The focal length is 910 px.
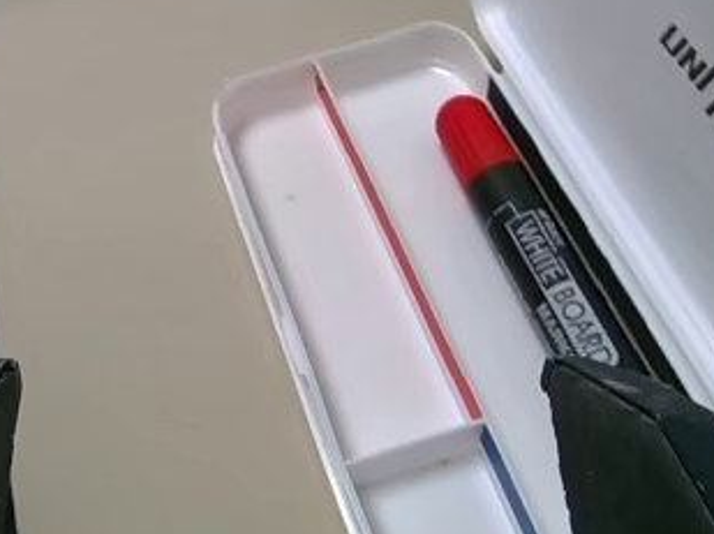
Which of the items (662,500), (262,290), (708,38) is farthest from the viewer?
(262,290)

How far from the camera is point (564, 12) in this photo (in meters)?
0.26

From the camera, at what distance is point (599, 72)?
0.25 meters

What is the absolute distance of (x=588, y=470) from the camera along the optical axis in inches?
4.48

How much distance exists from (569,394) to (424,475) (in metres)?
0.12

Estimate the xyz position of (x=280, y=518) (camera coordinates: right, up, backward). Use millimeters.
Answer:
(-19, -64, -226)

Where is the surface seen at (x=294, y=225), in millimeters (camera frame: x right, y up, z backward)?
(-19, 12, -273)

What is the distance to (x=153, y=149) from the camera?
11.75 inches

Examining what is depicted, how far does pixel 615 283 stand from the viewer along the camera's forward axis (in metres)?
0.25

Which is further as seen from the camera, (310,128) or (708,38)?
(310,128)

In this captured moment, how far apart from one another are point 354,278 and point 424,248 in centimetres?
2.2

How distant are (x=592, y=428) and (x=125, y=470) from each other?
0.15 meters

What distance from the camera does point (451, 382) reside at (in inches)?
9.51

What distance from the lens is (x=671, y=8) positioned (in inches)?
8.74

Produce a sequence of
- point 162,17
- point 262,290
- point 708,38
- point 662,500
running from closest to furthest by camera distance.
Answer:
point 662,500
point 708,38
point 262,290
point 162,17

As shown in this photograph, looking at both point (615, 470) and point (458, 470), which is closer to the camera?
point (615, 470)

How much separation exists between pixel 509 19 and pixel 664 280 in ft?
0.30

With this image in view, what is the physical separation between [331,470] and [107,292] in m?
0.09

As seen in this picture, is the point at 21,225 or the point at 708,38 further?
the point at 21,225

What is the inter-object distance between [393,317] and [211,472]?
0.214 feet

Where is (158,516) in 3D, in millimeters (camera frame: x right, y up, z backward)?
(-51, -64, -227)

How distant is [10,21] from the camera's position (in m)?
0.34

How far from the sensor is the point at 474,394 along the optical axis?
233 millimetres
